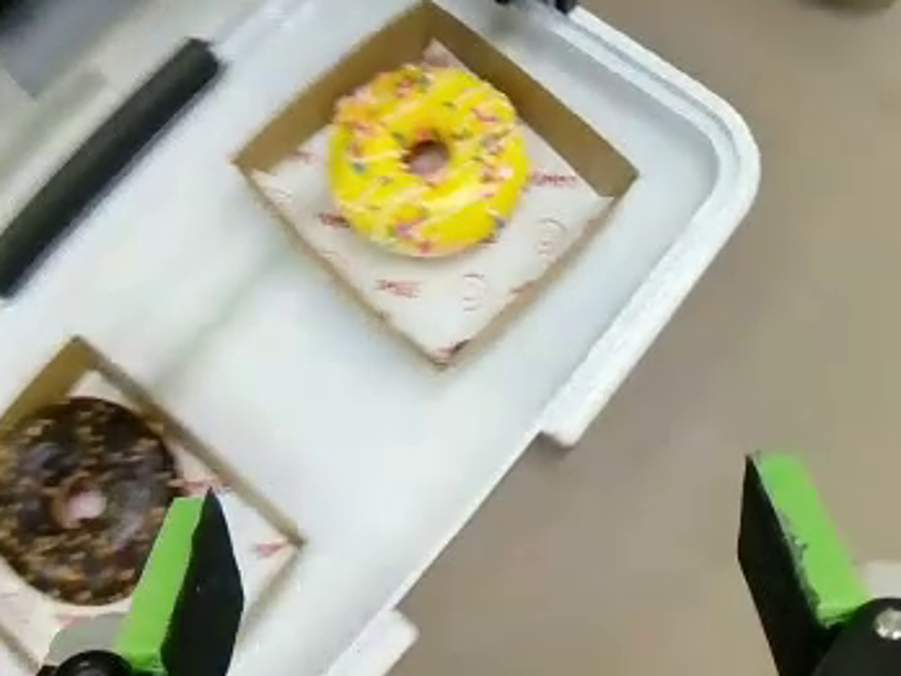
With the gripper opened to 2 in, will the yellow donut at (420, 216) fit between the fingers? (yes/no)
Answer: No.
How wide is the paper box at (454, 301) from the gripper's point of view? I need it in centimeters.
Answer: I'd put it at 14.4 cm.
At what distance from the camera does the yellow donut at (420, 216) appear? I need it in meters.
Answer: Maybe 0.409 m.
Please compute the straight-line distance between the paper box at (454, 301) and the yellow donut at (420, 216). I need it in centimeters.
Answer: Somewhere around 4.5 cm.
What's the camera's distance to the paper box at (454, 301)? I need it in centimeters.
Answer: Approximately 42.7 cm.
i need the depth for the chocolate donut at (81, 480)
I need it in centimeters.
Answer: I'd estimate 36.6 cm.
